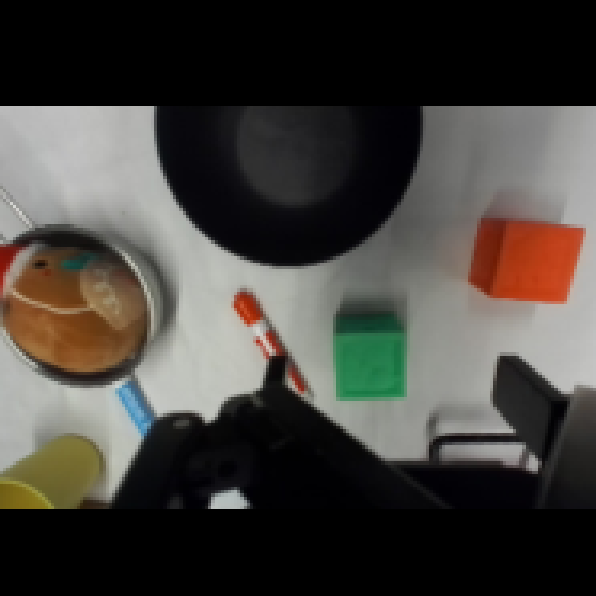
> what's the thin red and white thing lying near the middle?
It looks like a marker pen with a red cap.
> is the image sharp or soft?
Soft, slightly blurry, low-res
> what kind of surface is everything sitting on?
The items are on a plain white or light grey surface.
> What is the distance between the camera and the black bowl seen at <289, 174>? A rough figure will do.
Approximately 13 inches.
> The spot at pixel <447, 408> and the red cube seen at <527, 257>: which is further from the camera?
The spot at pixel <447, 408>.
